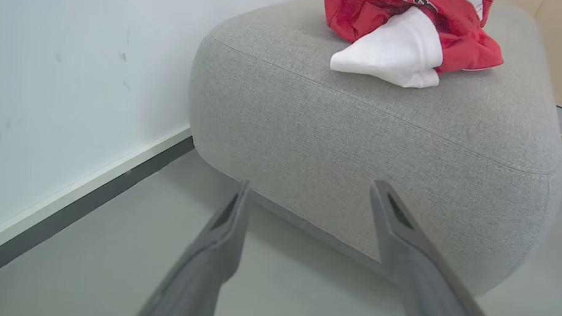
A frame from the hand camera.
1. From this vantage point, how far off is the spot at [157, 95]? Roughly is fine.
61 cm
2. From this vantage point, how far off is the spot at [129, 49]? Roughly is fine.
53 cm
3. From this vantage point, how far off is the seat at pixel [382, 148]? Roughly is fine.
35 cm
